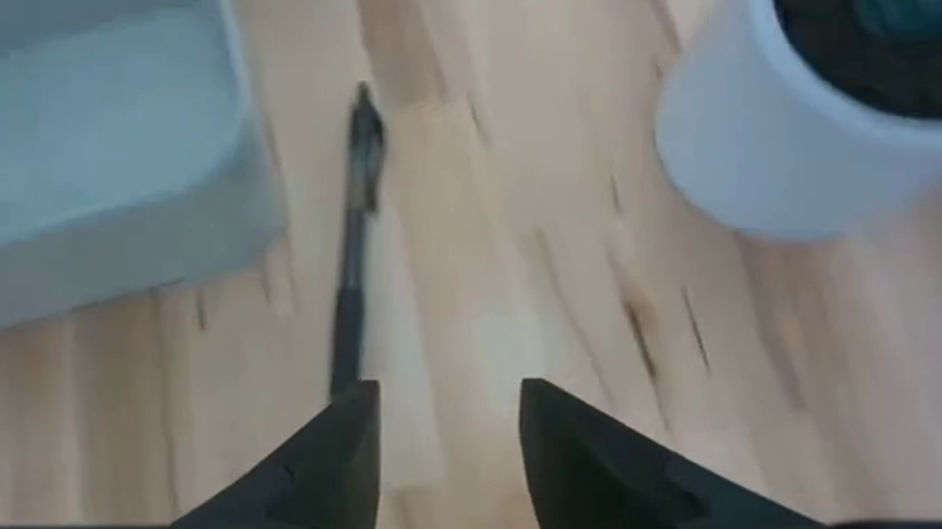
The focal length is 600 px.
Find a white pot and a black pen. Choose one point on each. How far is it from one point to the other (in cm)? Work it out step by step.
White pot: pixel (792, 162), depth: about 18.8 cm
Black pen: pixel (368, 144), depth: about 24.7 cm
Offset across the image: about 13.9 cm
Depth offset = 24.7 - 18.8 = 5.9 cm
Straight-line distance = sqrt(offset across the image^2 + depth offset^2) = sqrt(13.9^2 + 5.9^2) = 15.1 cm
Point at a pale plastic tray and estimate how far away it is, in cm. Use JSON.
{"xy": [37, 180], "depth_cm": 24.4}
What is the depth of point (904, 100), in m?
0.168
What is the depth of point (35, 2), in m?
0.240
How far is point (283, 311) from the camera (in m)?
0.232
